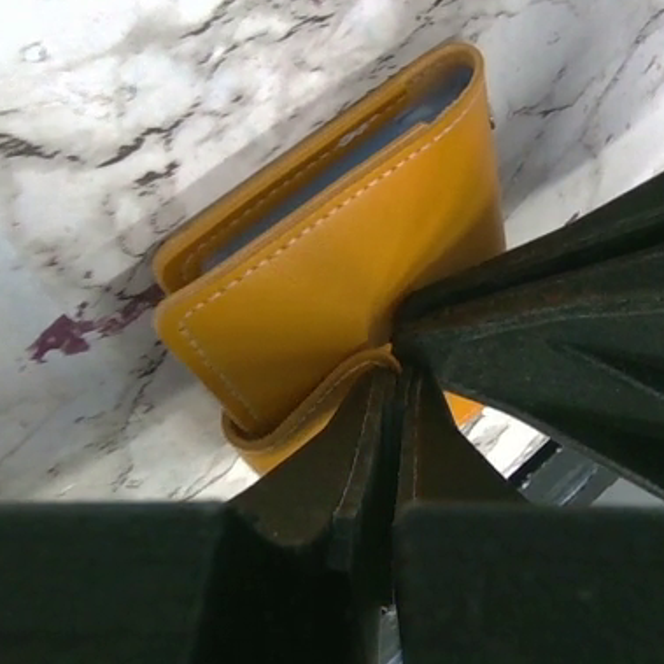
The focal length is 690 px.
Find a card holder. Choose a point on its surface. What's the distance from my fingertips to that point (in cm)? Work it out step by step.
Where the fingertips would meet: pixel (398, 384), depth: about 14.9 cm
Card holder: pixel (286, 279), depth: about 12.3 cm
Forward = object depth - fingertip depth = 12.3 - 14.9 = -2.6 cm
Right of the fingertips: about -1.9 cm
Down from the fingertips: about -2.2 cm
Total distance = sqrt(forward^2 + right^2 + down^2) = sqrt((-2.6)^2 + (-1.9)^2 + (-2.2)^2) = 3.9 cm
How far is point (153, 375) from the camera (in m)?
0.132
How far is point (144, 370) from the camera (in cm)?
12.9
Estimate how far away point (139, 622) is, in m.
0.031
